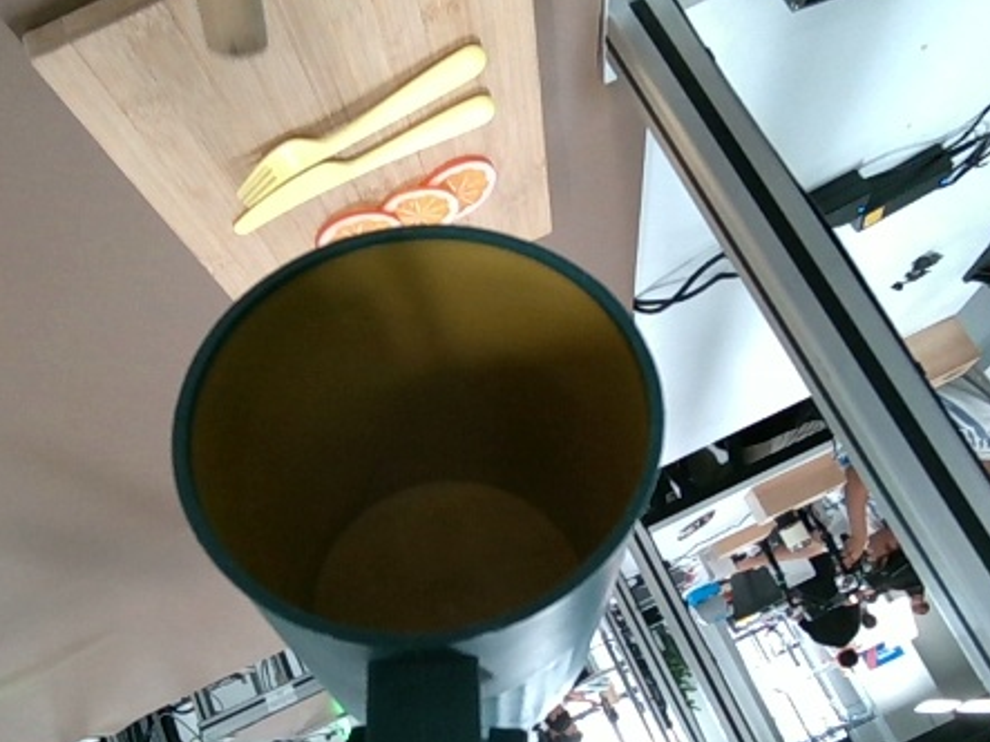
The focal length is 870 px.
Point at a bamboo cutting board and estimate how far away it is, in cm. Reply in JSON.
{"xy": [365, 12], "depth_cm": 43.0}
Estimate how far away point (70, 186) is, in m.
0.47
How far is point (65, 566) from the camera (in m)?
0.91
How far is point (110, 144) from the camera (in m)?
0.43
